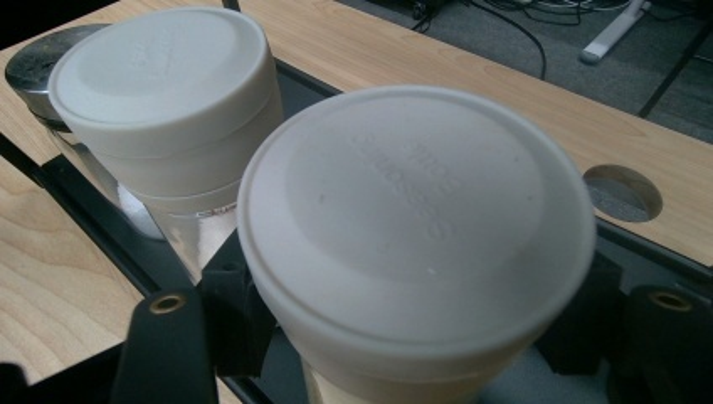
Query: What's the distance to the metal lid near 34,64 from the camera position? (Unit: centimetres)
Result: 14.1 centimetres
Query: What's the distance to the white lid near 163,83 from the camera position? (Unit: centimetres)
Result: 8.9 centimetres
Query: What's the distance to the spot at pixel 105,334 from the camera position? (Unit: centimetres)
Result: 19.2 centimetres
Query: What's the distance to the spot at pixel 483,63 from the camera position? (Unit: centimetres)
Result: 32.6 centimetres
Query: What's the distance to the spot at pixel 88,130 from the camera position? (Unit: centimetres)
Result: 8.3 centimetres
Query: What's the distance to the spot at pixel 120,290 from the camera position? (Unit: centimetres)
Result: 20.7 centimetres
